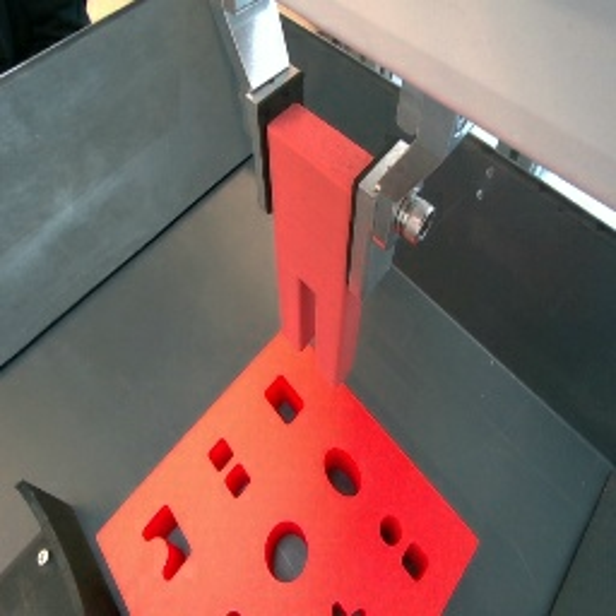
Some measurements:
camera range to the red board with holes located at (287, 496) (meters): 0.324
